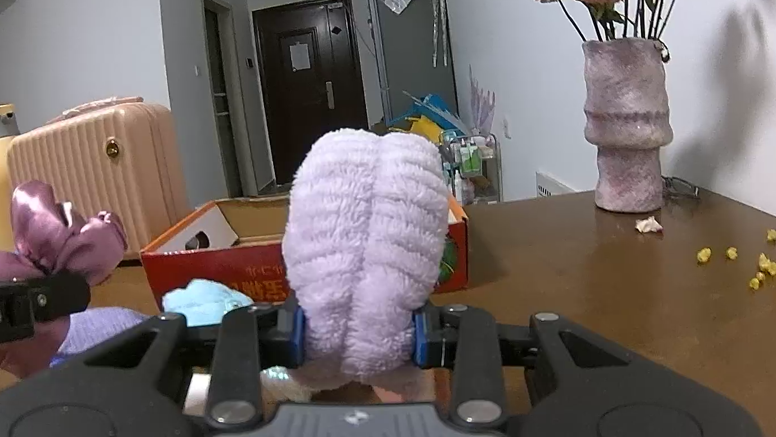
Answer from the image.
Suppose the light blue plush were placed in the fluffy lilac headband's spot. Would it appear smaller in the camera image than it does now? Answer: no
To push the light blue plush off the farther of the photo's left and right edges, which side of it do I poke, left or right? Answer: left
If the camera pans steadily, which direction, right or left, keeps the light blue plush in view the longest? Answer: left
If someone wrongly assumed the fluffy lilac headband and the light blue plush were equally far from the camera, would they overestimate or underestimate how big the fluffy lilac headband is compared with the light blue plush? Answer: overestimate
